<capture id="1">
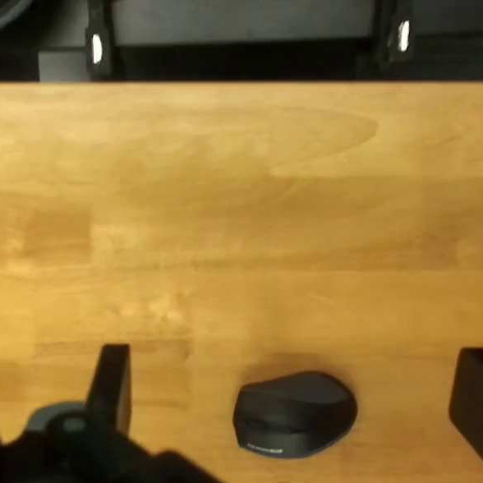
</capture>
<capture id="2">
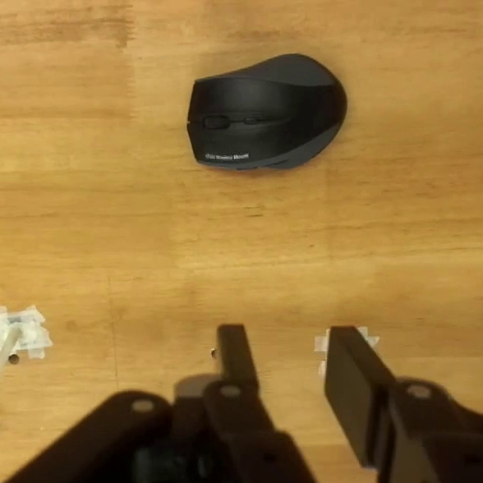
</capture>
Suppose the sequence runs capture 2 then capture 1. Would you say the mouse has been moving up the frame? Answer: No.
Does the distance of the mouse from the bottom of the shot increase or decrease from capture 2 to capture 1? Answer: Decrease.
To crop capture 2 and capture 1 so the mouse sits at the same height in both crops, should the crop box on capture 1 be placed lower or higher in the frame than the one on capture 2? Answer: Lower.
